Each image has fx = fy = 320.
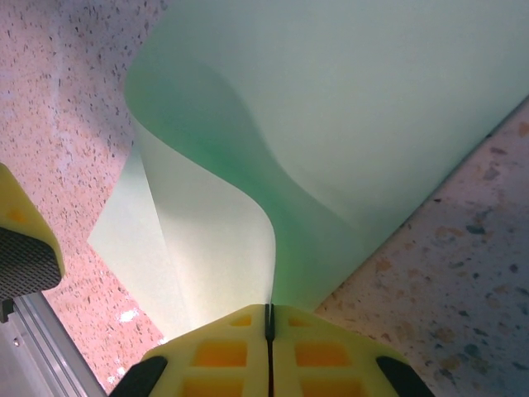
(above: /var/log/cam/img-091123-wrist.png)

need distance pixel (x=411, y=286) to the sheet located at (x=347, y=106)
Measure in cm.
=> 4.6 cm
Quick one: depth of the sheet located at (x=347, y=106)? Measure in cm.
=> 7.7 cm
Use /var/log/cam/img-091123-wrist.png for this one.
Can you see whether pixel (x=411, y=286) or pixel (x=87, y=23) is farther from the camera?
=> pixel (x=87, y=23)
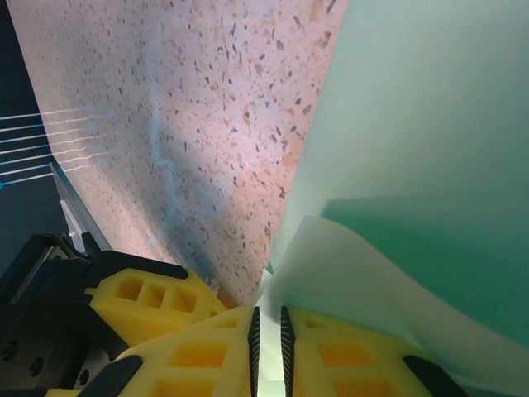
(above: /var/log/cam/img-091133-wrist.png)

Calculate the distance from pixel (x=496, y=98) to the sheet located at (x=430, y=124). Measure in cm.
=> 1.0 cm
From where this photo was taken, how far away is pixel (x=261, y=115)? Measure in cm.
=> 9.2 cm
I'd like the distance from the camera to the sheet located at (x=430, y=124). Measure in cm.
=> 5.7 cm
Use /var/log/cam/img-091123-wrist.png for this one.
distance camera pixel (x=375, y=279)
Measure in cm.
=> 8.2 cm
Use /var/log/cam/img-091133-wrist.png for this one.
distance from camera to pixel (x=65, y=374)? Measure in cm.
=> 13.7 cm
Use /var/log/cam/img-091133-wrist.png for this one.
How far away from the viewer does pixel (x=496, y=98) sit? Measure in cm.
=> 4.9 cm
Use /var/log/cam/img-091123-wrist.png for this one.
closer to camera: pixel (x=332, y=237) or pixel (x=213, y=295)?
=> pixel (x=332, y=237)
